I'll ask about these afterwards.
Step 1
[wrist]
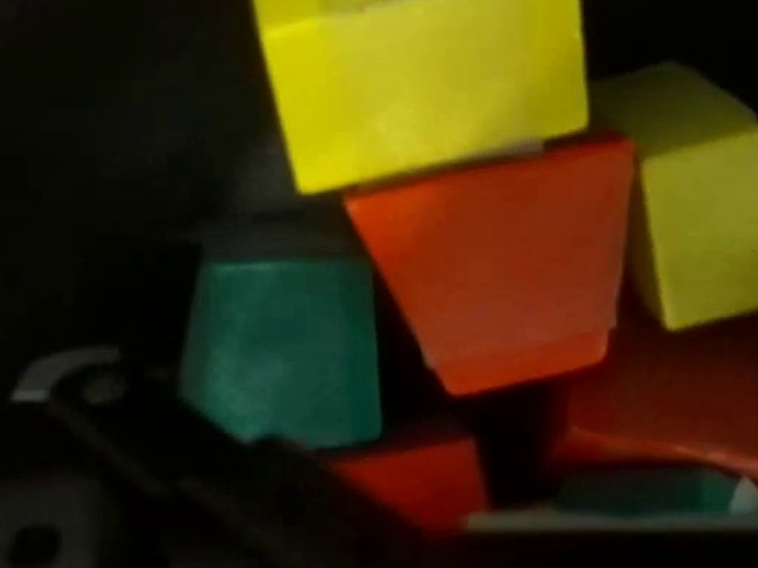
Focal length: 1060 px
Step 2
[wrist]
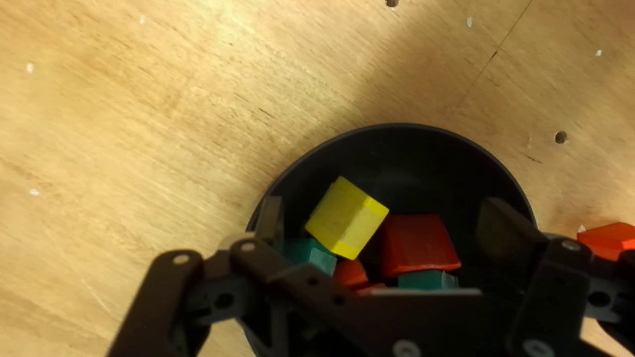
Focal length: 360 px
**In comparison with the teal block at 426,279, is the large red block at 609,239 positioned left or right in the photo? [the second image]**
Right.

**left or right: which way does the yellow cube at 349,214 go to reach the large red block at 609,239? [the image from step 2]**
Right.

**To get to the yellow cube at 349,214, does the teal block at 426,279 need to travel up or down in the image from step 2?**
Up.

